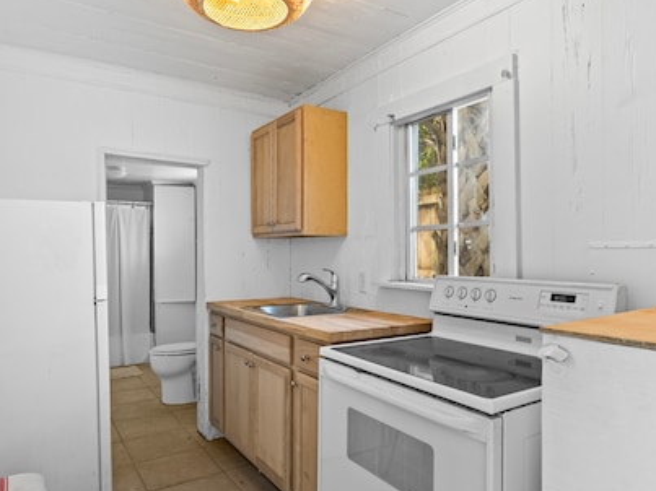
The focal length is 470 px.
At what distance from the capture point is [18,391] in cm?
203

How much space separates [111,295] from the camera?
5.17m

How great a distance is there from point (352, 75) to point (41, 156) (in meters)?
1.84

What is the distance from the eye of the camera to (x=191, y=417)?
3619mm

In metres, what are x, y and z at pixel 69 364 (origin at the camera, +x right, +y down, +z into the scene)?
(-1.16, 0.54, 2.12)

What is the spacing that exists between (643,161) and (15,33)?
9.42 ft

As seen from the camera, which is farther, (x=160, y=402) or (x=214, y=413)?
(x=160, y=402)

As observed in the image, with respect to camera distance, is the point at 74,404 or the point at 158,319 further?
the point at 158,319

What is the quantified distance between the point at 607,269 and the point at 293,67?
82.6 inches

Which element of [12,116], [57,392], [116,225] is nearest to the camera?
[57,392]

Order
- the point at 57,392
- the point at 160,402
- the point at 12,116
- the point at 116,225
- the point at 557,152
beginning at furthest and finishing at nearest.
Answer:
the point at 116,225, the point at 160,402, the point at 12,116, the point at 57,392, the point at 557,152

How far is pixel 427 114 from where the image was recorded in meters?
2.35

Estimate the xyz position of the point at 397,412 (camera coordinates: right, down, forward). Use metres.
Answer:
(0.20, 0.49, 1.35)

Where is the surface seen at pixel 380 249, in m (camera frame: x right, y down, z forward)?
(0.29, 0.03, 2.61)

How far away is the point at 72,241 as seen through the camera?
84.6 inches

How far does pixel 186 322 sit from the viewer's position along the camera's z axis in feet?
17.4

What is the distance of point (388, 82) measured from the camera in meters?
2.57

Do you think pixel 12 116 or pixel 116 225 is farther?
pixel 116 225

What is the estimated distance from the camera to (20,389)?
79.9 inches

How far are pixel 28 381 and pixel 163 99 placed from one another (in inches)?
72.5

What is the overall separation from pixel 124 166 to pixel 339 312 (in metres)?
3.00

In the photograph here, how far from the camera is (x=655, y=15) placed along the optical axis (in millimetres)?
1464

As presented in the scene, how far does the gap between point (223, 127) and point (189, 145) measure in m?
0.28
